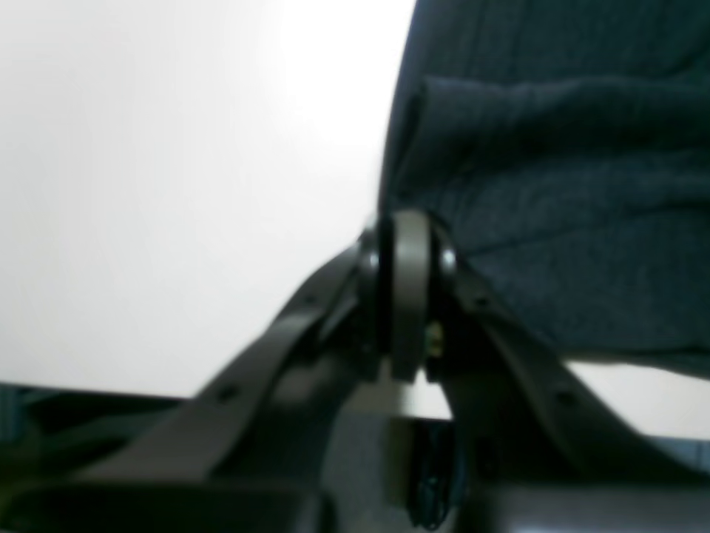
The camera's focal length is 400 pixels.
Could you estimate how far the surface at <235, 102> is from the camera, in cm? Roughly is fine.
12 centimetres
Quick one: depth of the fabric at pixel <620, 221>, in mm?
137 millimetres
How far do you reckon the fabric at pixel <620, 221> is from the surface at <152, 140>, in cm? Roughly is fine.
16 centimetres
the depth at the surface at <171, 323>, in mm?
124 millimetres
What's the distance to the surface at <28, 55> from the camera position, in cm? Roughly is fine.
12 centimetres
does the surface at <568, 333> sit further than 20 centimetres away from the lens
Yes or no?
No
